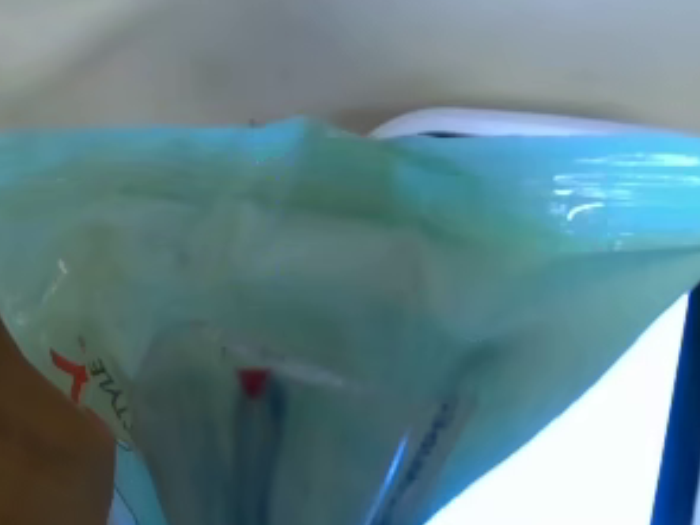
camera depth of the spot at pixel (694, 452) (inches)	5.6
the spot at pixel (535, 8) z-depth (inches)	7.8
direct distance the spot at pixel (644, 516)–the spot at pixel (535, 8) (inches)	4.8
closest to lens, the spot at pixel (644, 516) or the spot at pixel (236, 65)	spot at pixel (644, 516)
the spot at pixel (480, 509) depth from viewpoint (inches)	5.9
